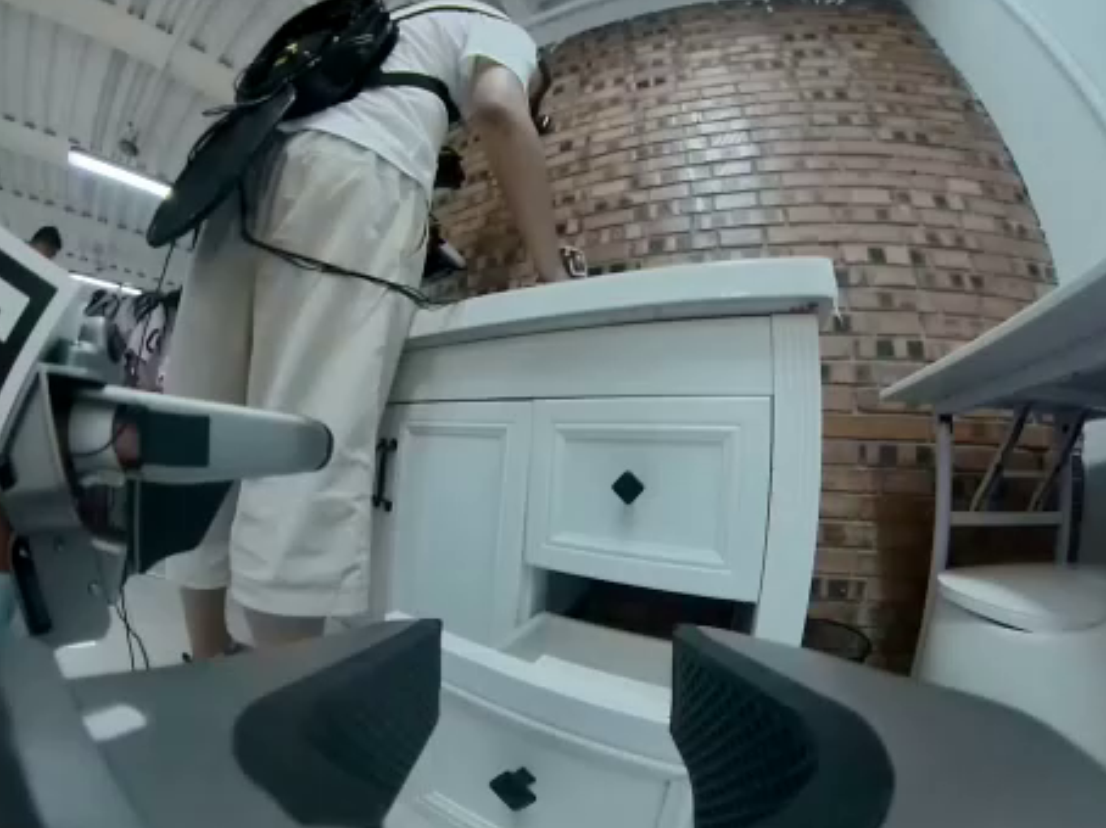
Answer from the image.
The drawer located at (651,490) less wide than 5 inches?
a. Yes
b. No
b
